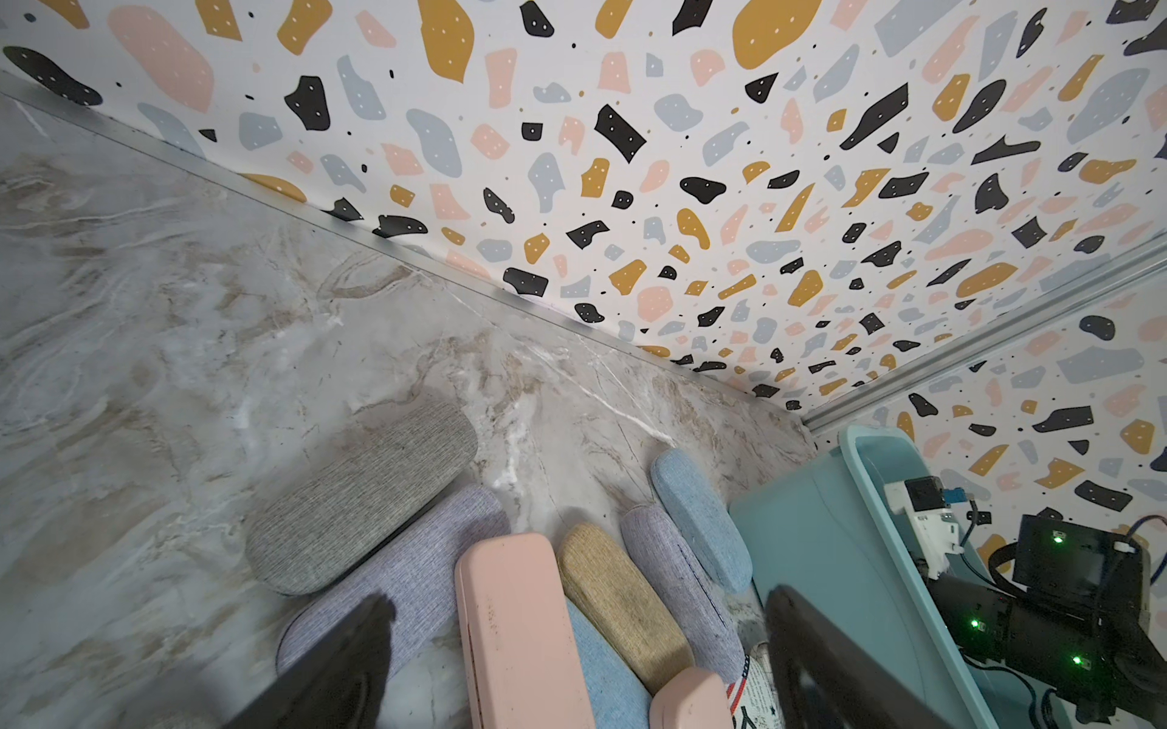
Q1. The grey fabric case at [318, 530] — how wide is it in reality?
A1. 57 millimeters

